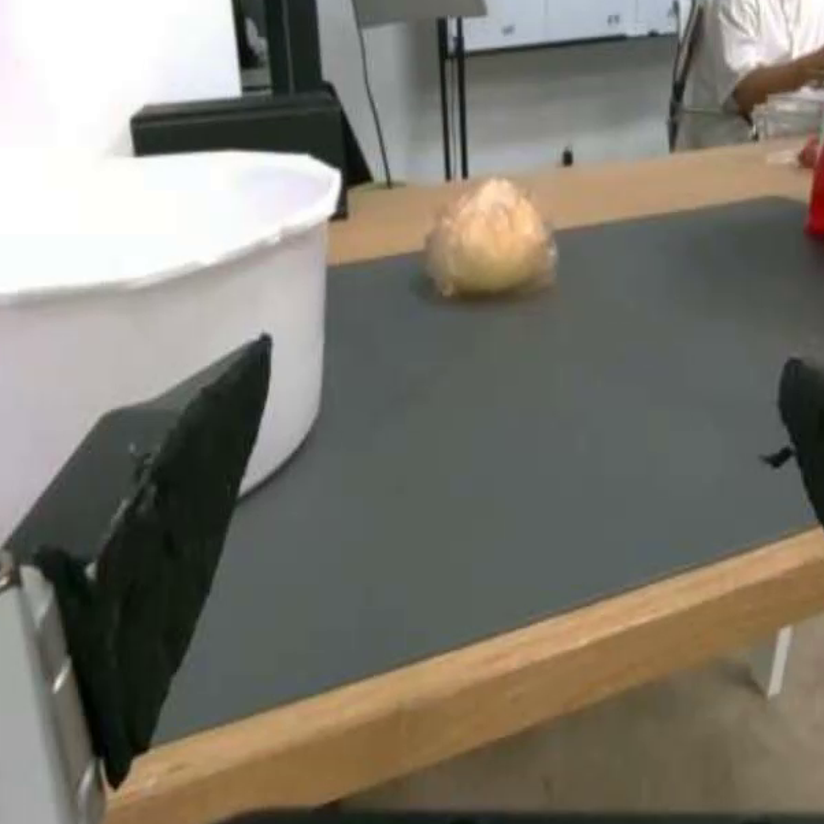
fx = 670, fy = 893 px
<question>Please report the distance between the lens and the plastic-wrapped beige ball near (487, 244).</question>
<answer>47.2cm</answer>
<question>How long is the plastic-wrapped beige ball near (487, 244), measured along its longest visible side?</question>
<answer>9.0cm</answer>
